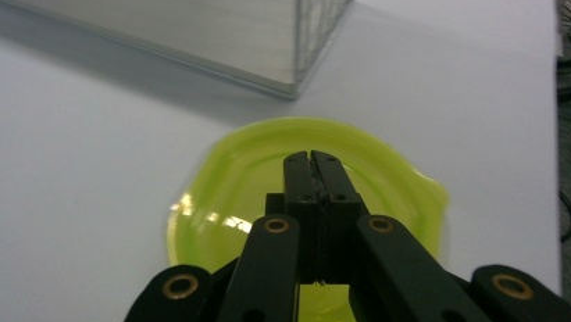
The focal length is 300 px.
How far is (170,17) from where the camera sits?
0.273 m

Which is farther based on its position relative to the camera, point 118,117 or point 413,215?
point 118,117

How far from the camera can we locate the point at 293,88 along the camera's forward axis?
8.98 inches

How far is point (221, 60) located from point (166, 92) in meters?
0.052

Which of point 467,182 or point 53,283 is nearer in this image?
point 53,283

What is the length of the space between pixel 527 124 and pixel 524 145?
0.022 m

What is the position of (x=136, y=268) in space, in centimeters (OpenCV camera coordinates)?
(-8.5, 6.2, 17.2)

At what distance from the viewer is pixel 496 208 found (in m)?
0.192

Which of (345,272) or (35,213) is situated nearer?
(345,272)

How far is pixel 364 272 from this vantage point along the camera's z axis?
0.071 meters

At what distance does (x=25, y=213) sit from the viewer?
19.0 centimetres

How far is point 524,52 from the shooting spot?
0.885 ft

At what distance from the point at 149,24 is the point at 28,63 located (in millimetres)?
113

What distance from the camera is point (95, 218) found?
0.615ft

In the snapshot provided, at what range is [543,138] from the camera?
22.2cm

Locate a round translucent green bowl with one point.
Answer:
(267, 181)

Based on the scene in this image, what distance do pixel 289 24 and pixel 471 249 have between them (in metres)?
0.222

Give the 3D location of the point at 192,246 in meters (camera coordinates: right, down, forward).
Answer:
(-0.055, 0.051, 0.179)
